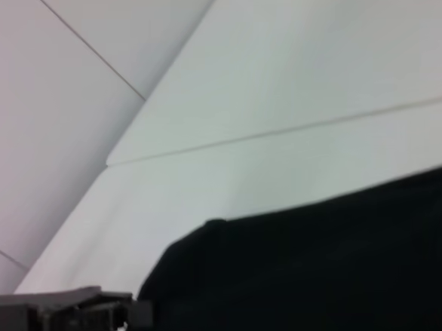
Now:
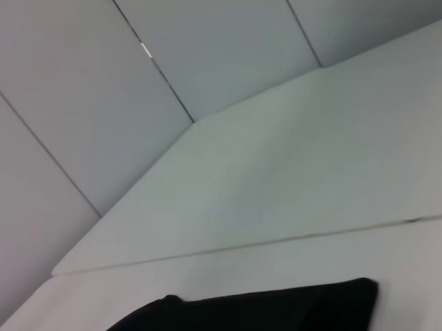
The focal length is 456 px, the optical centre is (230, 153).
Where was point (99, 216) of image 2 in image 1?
[142, 99]
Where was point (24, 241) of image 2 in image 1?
[73, 133]
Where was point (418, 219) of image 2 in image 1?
out of view
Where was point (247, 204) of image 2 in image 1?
[310, 75]
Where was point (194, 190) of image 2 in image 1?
[242, 62]
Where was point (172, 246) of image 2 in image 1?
[228, 130]
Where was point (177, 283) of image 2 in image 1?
[241, 171]
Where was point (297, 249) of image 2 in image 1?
[383, 126]
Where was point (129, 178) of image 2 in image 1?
[167, 55]
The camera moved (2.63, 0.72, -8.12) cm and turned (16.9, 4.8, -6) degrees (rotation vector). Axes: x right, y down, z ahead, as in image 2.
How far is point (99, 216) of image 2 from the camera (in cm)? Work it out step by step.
Match in image 1: (142, 99)
Lens distortion: small
With the camera's turn undone = (142, 99) rotated by (-16.9, -4.8, 6) degrees = (100, 223)
Shift in y = 223 − 216 = 7 px, too small to triangulate
Depth by eye ≈ 104.6 cm
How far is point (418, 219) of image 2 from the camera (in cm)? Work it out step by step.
Match in image 1: out of view, so can't triangulate
Depth by eye ≈ 42.4 cm
